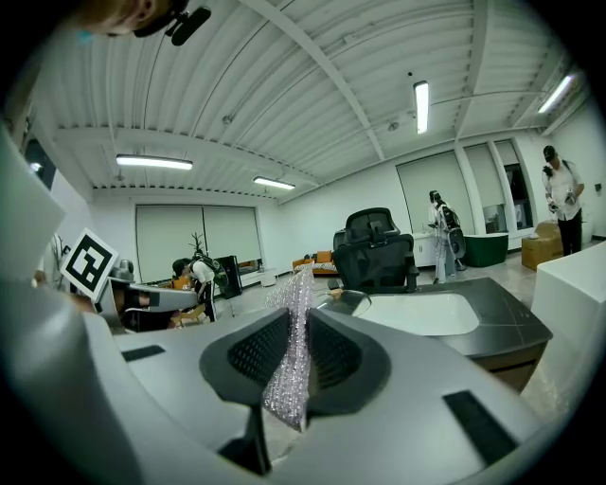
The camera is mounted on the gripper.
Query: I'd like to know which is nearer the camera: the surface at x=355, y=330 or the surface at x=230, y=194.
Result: the surface at x=355, y=330
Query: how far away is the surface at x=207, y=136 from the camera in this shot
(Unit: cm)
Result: 170cm
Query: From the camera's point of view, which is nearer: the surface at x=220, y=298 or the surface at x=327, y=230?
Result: the surface at x=220, y=298
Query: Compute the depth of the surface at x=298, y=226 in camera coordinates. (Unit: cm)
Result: 500cm
